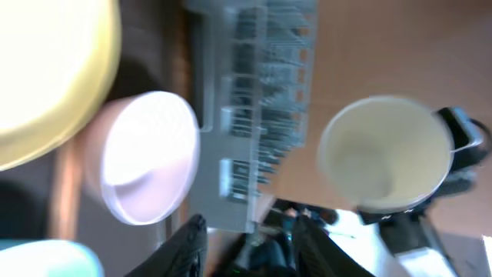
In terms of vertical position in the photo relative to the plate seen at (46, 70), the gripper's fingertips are further down.
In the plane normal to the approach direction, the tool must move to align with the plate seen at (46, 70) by 13.6 centimetres left and 4.0 centimetres up.
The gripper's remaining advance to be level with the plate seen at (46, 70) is 10.0 centimetres.
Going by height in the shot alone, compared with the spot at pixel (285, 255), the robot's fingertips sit higher.
